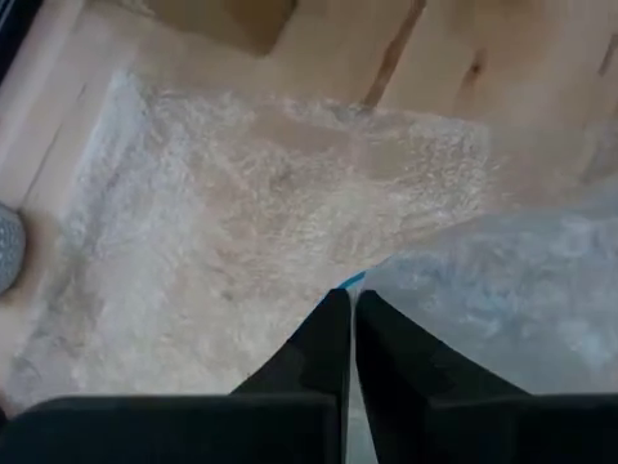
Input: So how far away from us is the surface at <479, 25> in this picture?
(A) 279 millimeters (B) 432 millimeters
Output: (A)
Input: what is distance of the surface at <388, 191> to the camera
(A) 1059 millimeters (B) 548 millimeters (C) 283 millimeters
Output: (C)
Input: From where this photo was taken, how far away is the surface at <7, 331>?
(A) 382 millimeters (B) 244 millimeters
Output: (A)
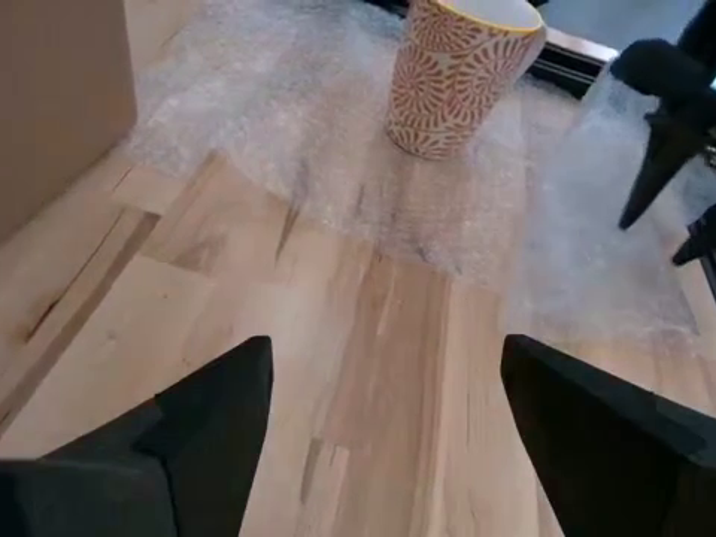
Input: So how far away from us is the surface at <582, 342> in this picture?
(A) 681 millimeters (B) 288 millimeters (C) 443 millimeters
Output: (B)
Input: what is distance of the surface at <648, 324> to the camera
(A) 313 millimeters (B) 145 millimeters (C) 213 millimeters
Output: (A)
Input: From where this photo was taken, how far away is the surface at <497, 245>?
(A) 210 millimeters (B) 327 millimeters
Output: (B)
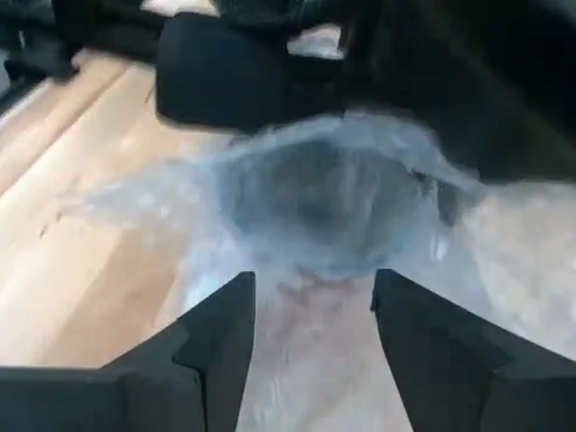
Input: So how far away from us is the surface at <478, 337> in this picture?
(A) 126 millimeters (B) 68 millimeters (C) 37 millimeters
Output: (B)
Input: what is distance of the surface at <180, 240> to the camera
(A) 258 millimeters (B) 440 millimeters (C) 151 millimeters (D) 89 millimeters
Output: (A)
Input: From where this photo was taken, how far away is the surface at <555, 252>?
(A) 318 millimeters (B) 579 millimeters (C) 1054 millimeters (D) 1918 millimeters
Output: (A)
